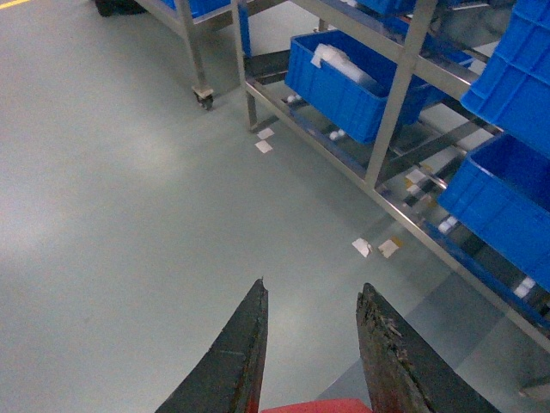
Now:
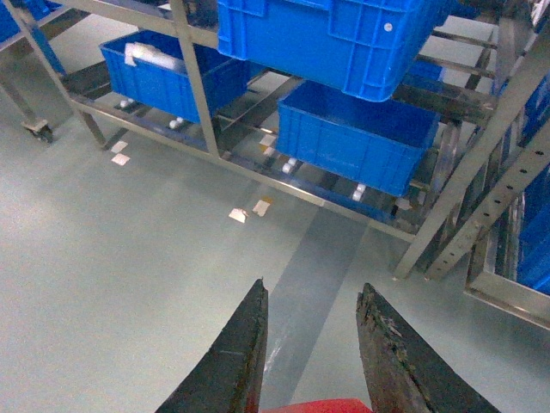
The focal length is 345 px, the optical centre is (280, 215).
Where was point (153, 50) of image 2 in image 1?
[344, 57]
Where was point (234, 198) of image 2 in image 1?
[362, 226]
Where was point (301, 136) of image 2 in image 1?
[476, 199]
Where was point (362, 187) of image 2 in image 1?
[530, 282]
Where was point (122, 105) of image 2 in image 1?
[289, 100]
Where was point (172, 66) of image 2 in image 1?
[357, 79]
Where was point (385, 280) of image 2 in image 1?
[508, 390]
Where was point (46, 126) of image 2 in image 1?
[210, 95]
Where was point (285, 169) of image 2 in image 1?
[442, 227]
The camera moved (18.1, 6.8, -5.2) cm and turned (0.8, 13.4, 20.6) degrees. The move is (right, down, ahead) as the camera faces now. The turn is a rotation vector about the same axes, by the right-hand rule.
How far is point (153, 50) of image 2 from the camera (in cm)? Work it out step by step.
Same point in image 1: (344, 57)
Lens distortion: small
Without the rotation = (344, 57) rotated by (-0.8, -13.4, -20.6) degrees = (206, 64)
Shift in x = 206 - 153 = 53 px
Pixels from centre = 206 - 280 = -74 px
Depth = (focal length · move right - pixels from centre · move ahead) / shift = (345 · 18.1 - (-74) · (-5.2)) / 53 = (6244.5 - 384.8) / 53 = 5859.7 / 53 = 110.6 cm
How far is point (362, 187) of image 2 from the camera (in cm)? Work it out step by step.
Same point in image 1: (530, 282)
Lens distortion: small
Without the rotation = (530, 282) rotated by (-0.8, -13.4, -20.6) degrees = (432, 211)
Shift in x = 432 - 362 = 70 px
Pixels from centre = 432 - 280 = 152 px
Depth = (focal length · move right - pixels from centre · move ahead) / shift = (345 · 18.1 - 152 · (-5.2)) / 70 = (6244.5 - (-790.4)) / 70 = 7034.9 / 70 = 100.5 cm
